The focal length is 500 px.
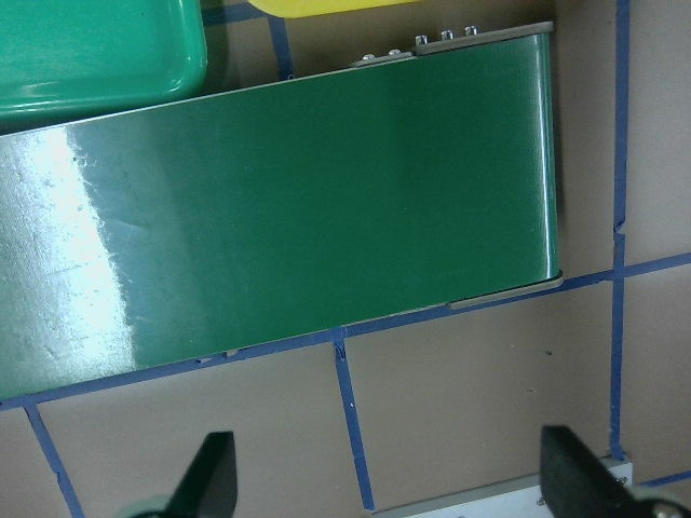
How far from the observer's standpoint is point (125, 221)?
0.925 feet

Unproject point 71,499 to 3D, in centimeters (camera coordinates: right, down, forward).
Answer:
(-23.1, 20.1, 41.8)

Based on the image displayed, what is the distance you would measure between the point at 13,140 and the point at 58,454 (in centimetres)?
26.8

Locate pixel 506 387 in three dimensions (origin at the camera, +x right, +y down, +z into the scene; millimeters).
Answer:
(138, 112, 436)

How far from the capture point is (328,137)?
0.28 metres

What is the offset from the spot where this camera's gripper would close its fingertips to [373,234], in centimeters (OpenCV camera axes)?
(0.3, -7.2, 14.1)

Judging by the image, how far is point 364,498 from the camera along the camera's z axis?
0.46m

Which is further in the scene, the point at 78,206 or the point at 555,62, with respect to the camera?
the point at 555,62

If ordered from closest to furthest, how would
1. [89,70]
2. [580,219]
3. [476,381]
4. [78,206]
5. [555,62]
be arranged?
[78,206] < [89,70] < [555,62] < [580,219] < [476,381]

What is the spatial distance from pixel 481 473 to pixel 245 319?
29.1 cm

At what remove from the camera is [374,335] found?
1.320ft

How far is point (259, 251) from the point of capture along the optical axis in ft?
0.97

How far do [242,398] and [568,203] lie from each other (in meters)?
0.30

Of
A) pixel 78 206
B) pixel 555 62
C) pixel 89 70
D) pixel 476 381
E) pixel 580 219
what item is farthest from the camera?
pixel 476 381

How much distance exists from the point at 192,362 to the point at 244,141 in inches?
7.67

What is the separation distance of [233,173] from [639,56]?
0.978ft

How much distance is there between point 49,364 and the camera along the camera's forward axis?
0.993 feet

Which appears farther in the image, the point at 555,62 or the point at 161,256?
the point at 555,62

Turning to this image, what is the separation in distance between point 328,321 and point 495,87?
0.17 meters

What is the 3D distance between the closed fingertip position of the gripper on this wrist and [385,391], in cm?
26.8

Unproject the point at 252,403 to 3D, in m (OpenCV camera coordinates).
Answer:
(-0.078, 0.117, 0.409)

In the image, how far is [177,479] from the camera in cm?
42.5

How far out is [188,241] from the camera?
0.950ft

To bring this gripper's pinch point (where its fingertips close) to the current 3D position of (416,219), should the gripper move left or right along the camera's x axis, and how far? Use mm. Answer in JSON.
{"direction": "right", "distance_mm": 29}

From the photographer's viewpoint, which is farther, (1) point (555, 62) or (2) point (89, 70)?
(1) point (555, 62)

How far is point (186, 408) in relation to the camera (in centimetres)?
40.3

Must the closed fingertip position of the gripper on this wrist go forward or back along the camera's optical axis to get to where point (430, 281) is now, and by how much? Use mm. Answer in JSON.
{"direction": "forward", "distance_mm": 154}
